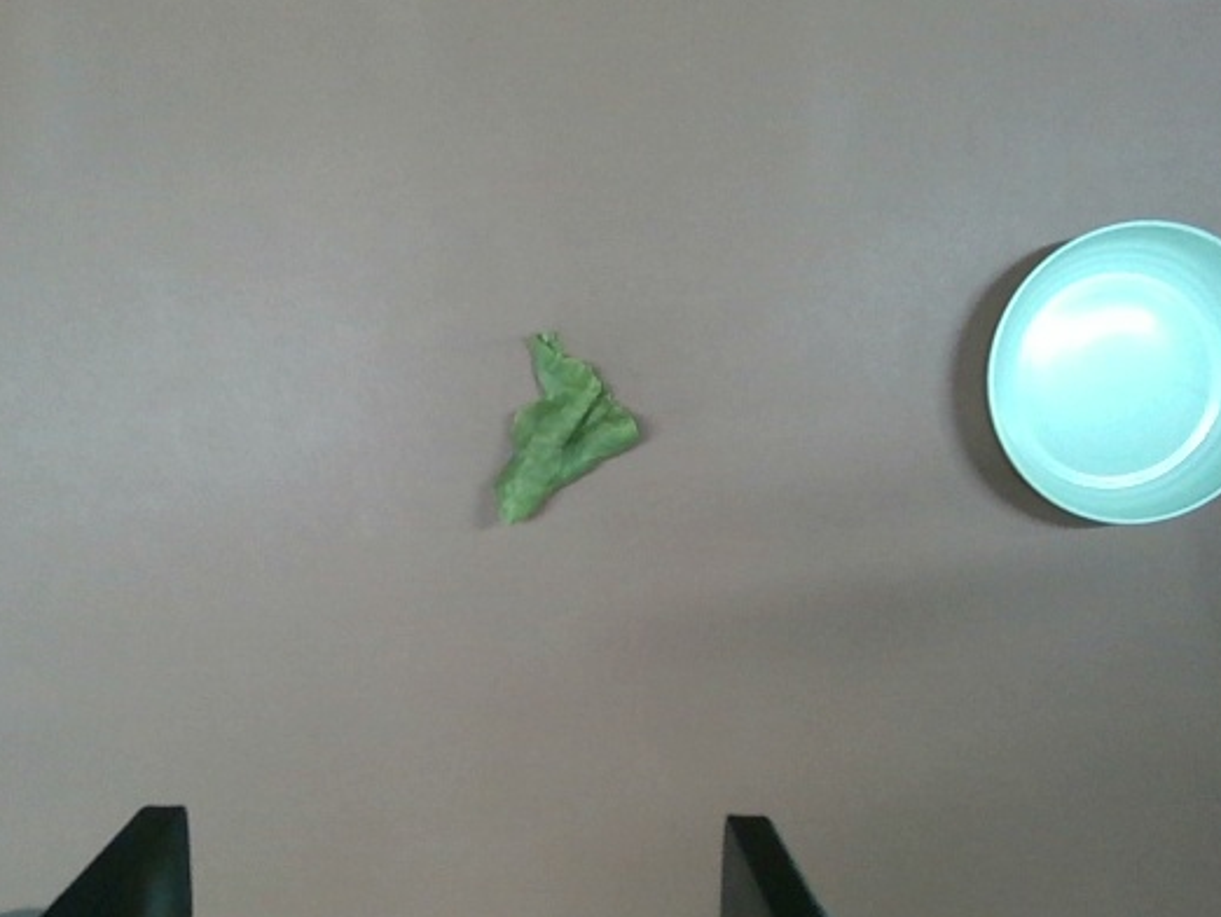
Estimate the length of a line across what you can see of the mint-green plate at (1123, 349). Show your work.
True size: about 19.7 cm
Edges: (1121, 225), (1121, 522)
Size in pixels = 522 - 225 = 297 px
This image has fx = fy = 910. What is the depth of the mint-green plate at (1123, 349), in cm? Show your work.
Distance from the camera = focal length * true size / size in pixels = 910 * 19.7 / 297 = 60.4 cm
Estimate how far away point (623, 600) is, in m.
0.64
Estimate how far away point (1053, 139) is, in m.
0.61
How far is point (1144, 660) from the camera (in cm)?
63.9
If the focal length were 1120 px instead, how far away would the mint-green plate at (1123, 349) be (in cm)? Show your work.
Distance from the camera = focal length * true size / size in pixels = 1120 * 19.7 / 297 = 74.3 cm
